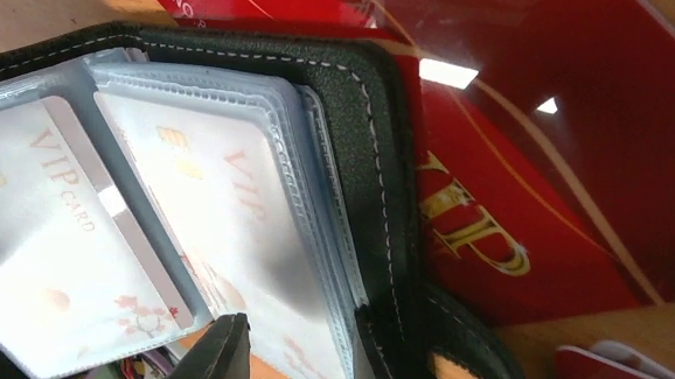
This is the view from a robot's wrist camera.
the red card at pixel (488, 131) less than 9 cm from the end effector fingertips Yes.
